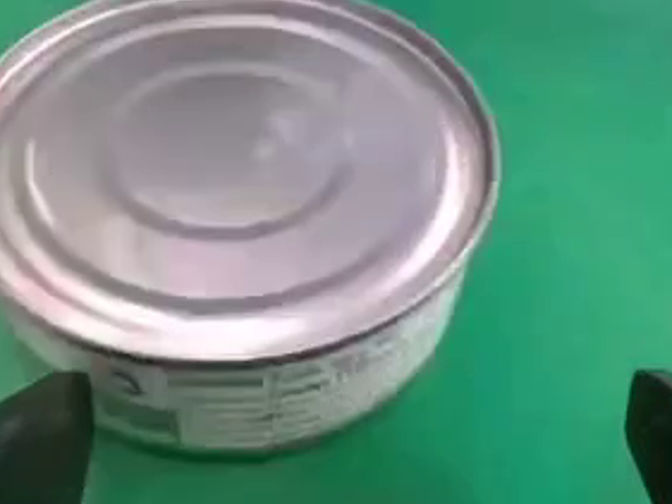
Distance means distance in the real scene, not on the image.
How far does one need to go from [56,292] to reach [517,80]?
0.13 m

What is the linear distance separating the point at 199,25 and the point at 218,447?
7.1 cm

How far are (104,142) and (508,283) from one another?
80 millimetres

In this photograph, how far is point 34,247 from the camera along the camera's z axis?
10.5 centimetres

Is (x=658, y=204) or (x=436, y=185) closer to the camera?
(x=436, y=185)

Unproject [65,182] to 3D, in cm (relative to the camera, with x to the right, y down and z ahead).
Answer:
(-3.9, -1.0, 11.1)

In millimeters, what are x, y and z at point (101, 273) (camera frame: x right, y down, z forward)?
(-31, 3, 102)

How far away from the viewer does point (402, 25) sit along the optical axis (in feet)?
0.44

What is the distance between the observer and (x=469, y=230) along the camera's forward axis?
0.11 meters

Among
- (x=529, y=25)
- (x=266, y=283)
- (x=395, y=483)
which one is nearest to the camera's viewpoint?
(x=266, y=283)

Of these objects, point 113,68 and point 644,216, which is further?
point 644,216

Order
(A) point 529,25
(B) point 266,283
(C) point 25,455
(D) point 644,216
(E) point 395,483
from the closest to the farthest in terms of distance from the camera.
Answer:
(C) point 25,455
(B) point 266,283
(E) point 395,483
(D) point 644,216
(A) point 529,25

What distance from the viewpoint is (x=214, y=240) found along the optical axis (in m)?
0.11

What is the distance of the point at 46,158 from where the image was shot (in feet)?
0.37

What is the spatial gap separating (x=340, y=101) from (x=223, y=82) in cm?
1.9

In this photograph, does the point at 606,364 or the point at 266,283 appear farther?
the point at 606,364

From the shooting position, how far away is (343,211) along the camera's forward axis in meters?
0.11

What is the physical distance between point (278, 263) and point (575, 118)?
0.11m

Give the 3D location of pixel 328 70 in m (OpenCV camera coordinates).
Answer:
(-0.001, -0.030, 0.127)

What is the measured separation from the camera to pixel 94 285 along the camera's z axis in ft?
0.33

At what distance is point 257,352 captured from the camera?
98mm

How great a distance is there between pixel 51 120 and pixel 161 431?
0.05 meters

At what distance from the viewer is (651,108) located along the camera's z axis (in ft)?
0.62
